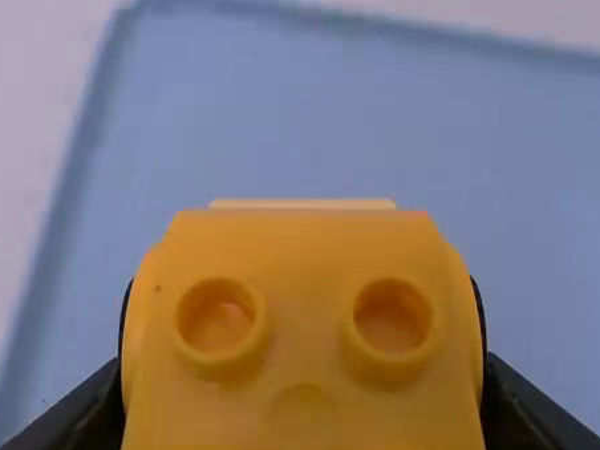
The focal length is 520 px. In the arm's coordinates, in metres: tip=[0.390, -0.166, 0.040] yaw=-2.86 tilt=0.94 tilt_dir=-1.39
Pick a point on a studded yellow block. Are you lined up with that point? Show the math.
Studded yellow block: pixel (307, 329)
Where the gripper would land if lowered straight down: (305, 386)
Offset right in the picture ≈ -0.003 m
Offset up in the picture ≈ 0.004 m
Picture right, in the arm's axes = (cos(yaw), sin(yaw)) = (cos(-2.86), sin(-2.86)) = (-0.961, -0.278)
Picture up, in the arm's axes = (-sin(yaw), cos(yaw)) = (0.278, -0.961)
Move = offset right * picture right + offset up * picture up = -0.003 * (-0.961, -0.278) + 0.004 * (0.278, -0.961) = (0.004, -0.003) m
Target = tip + move = (0.390, -0.166) + (0.004, -0.003) = (0.394, -0.169) m
Length of the move = sqrt(0.004^2 + (-0.003)^2) = 0.005 m
Lined up (within 0.02 m)? 0.005 < 0.02, so yes
